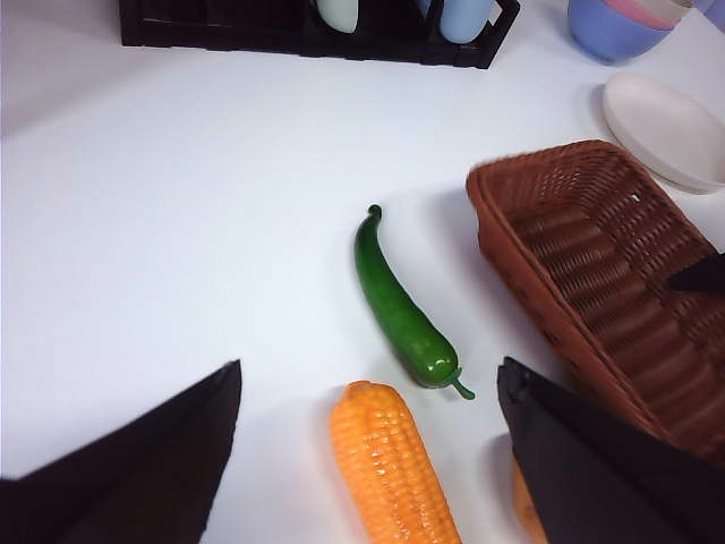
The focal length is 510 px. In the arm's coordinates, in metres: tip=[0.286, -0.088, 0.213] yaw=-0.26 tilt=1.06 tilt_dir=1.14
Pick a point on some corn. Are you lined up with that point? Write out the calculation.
Corn: at (392, 464)
Going straight down, the gripper lands at: (269, 540)
Gap right in the picture ~ 0.053 m
Gap up in the picture ~ 0.027 m
Picture right, in the arm's axes = (cos(yaw), sin(yaw)) = (cos(-0.26), sin(-0.26)) = (0.966, -0.257)
Picture up, in the arm's axes = (-sin(yaw), cos(yaw)) = (0.257, 0.966)
Move = gap right * picture right + gap up * picture up = 0.053 * (0.966, -0.257) + 0.027 * (0.257, 0.966) = (0.058, 0.012) m
New position = tip + move = (0.286, -0.088) + (0.058, 0.012) = (0.344, -0.076) m
Length of the move = sqrt(0.058**2 + 0.012**2) = 0.059 m
Lined up (within 0.02 m)? 0.059 >= 0.02, so no
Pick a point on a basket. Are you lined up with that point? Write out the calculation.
Basket: at (599, 273)
Going straight down, the gripper lands at: (269, 540)
Gap right in the picture ~ 0.252 m
Gap up in the picture ~ 0.214 m
Picture right, in the arm's axes = (cos(yaw), sin(yaw)) = (cos(-0.26), sin(-0.26)) = (0.966, -0.257)
Picture up, in the arm's axes = (-sin(yaw), cos(yaw)) = (0.257, 0.966)
Move = gap right * picture right + gap up * picture up = 0.252 * (0.966, -0.257) + 0.214 * (0.257, 0.966) = (0.298, 0.142) m
New position = tip + move = (0.286, -0.088) + (0.298, 0.142) = (0.584, 0.054) m
Length of the move = sqrt(0.298**2 + 0.142**2) = 0.330 m
Lined up (within 0.02 m)? 0.330 >= 0.02, so no
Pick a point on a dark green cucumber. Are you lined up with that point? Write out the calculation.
Dark green cucumber: at (399, 311)
Going straight down, the gripper lands at: (269, 540)
Gap right in the picture ~ 0.066 m
Gap up in the picture ~ 0.137 m
Picture right, in the arm's axes = (cos(yaw), sin(yaw)) = (cos(-0.26), sin(-0.26)) = (0.966, -0.257)
Picture up, in the arm's axes = (-sin(yaw), cos(yaw)) = (0.257, 0.966)
Move = gap right * picture right + gap up * picture up = 0.066 * (0.966, -0.257) + 0.137 * (0.257, 0.966) = (0.099, 0.115) m
New position = tip + move = (0.286, -0.088) + (0.099, 0.115) = (0.385, 0.027) m
Length of the move = sqrt(0.099**2 + 0.115**2) = 0.152 m
Lined up (within 0.02 m)? 0.152 >= 0.02, so no
